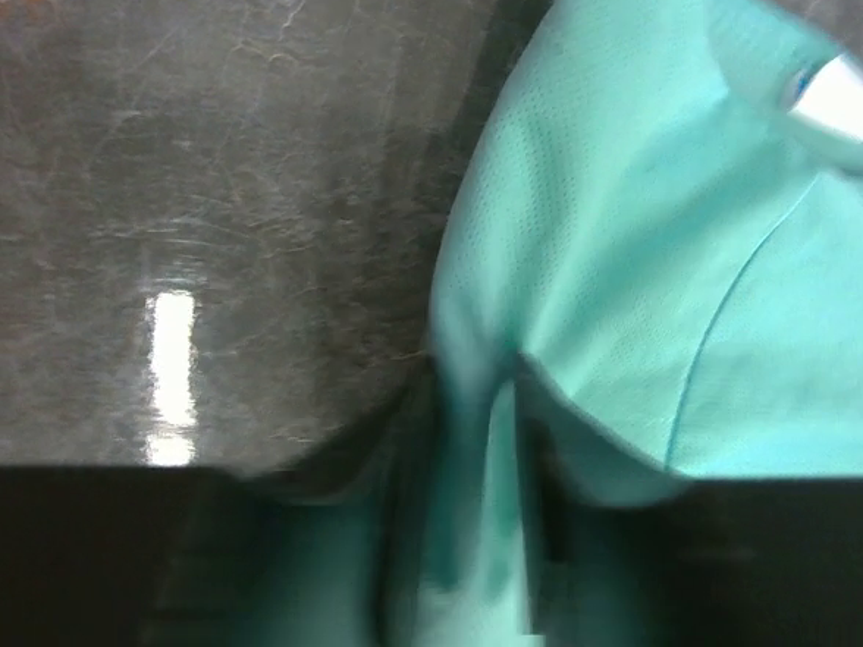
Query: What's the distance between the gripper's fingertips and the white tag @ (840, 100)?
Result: 128 mm away.
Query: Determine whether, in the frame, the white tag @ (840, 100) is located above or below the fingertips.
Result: In the frame, the white tag @ (840, 100) is above the fingertips.
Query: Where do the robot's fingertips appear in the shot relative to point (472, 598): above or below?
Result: The robot's fingertips appear above point (472, 598) in the shot.
